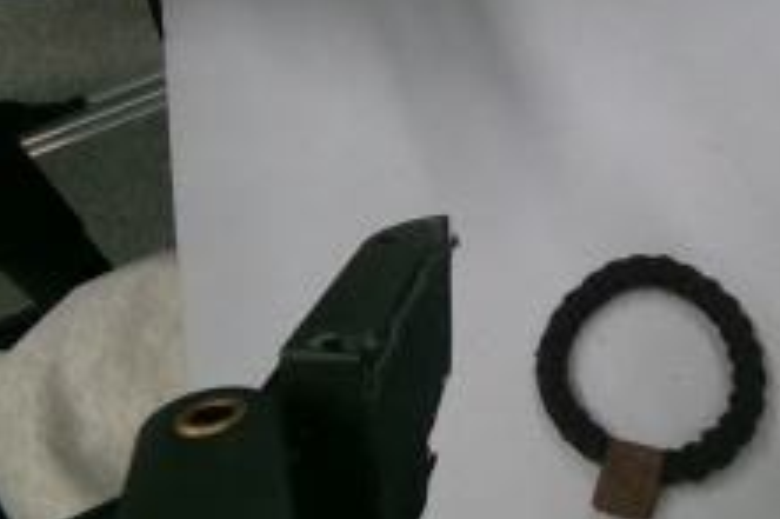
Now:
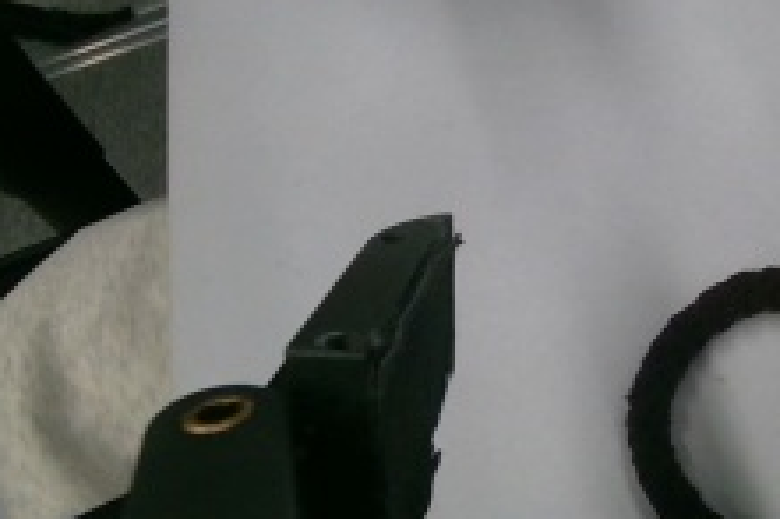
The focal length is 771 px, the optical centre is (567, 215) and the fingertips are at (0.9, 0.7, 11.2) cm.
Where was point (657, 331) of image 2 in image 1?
[555, 306]
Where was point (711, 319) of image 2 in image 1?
[594, 295]
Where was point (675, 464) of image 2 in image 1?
[570, 395]
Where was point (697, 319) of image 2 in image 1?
[583, 296]
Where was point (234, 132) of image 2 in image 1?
[227, 183]
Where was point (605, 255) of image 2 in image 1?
[516, 257]
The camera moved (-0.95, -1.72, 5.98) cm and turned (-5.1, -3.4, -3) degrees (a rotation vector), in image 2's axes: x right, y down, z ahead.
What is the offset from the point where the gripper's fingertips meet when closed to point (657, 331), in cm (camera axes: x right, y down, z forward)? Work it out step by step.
Match in image 1: (555, 306)
Lens distortion: small
With the camera's turn undone = (555, 306) rotated by (5.1, 3.4, 3) degrees = (598, 237)
Shift in y = 237 - 331 = -94 px
Pixels from centre = 237 - 215 = 22 px
Depth = (focal length * move down - pixels from centre * move ahead) / shift = (771 * (-1.72) - 22 * 5.98) / (-94) = (-1326.12 - 131.56) / (-94) = -1457.68 / (-94) = 15.5 cm
Right of the camera = (x - centre x) * depth / focal length = (657 - 567) * 15.5 / 771 = 1.8 cm
Down from the camera = (y - centre y) * depth / focal length = (331 - 215) * 15.5 / 771 = 2.3 cm
From the fingertips = (right, down, depth) - fingertips = (1.8, 2.3, 15.5) - (0.9, 0.7, 11.2) = (0.9, 1.6, 4.3) cm
Would closing now pinch that exact spot? no
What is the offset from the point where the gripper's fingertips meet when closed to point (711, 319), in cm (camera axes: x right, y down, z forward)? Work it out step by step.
Match in image 1: (594, 295)
Lens distortion: small
With the camera's turn undone = (594, 295) rotated by (5.1, 3.4, 3) degrees = (637, 229)
Shift in y = 229 - 319 = -90 px
Pixels from centre = 229 - 215 = 14 px
Depth = (focal length * move down - pixels from centre * move ahead) / shift = (771 * (-1.72) - 14 * 5.98) / (-90) = (-1326.12 - 83.72) / (-90) = -1409.84 / (-90) = 15.7 cm
Right of the camera = (x - centre x) * depth / focal length = (711 - 567) * 15.7 / 771 = 2.9 cm
Down from the camera = (y - centre y) * depth / focal length = (319 - 215) * 15.7 / 771 = 2.1 cm
From the fingertips = (right, down, depth) - fingertips = (2.9, 2.1, 15.7) - (0.9, 0.7, 11.2) = (2.0, 1.4, 4.5) cm
Would closing now pinch that exact spot? no
